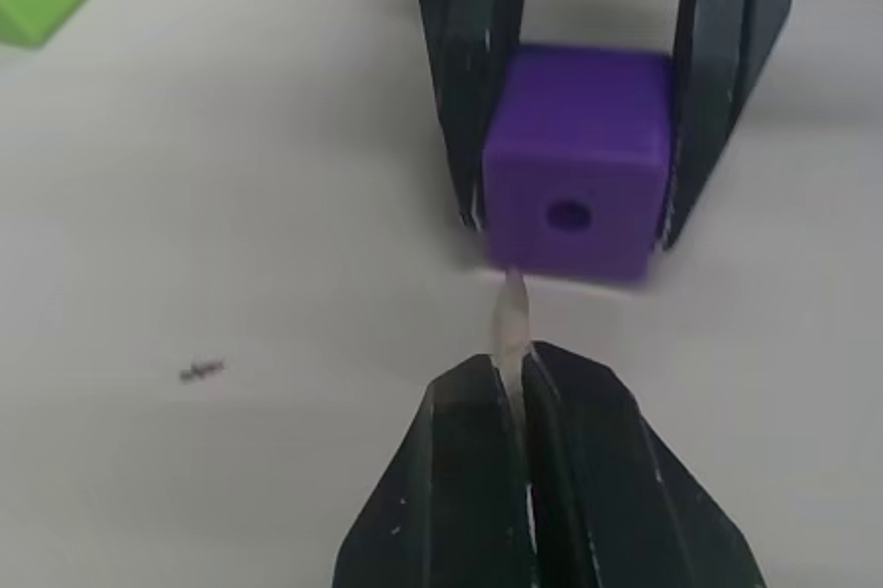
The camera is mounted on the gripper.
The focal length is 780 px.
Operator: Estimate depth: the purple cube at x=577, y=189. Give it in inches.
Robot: 5
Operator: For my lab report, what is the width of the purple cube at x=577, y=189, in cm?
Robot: 3
